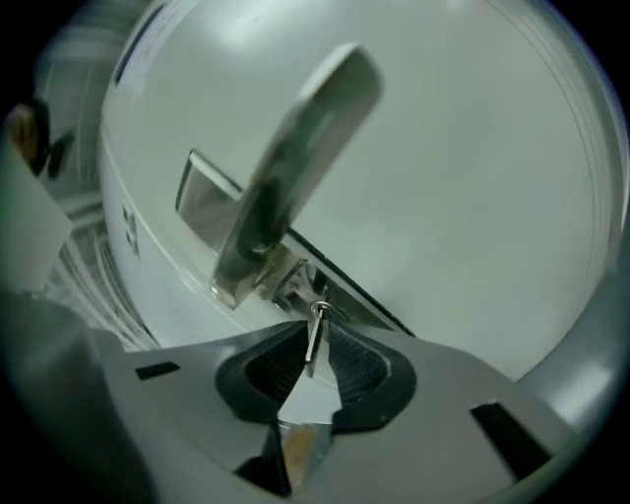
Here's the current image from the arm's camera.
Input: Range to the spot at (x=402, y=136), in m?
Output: 0.096 m, roughly.
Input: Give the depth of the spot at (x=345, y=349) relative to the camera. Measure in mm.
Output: Close to 83 mm.
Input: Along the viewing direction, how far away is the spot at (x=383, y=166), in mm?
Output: It's 109 mm away.
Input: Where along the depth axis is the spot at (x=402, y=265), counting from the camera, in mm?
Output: About 133 mm from the camera.
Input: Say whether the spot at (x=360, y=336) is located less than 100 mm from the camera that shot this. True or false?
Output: true
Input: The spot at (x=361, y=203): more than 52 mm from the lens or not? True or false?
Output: true
